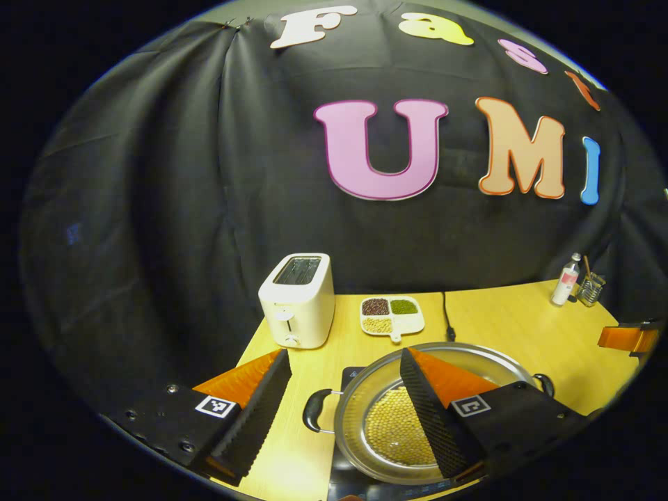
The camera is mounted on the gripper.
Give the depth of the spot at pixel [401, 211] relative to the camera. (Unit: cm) 51.8 cm
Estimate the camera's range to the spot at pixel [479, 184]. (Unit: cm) 43.5 cm
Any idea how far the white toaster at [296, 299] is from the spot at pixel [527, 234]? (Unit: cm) 65.0 cm
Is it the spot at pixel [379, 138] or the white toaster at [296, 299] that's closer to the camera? the white toaster at [296, 299]
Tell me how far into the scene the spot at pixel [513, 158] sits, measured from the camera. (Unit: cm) 37.1 cm
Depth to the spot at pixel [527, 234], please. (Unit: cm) 46.5 cm
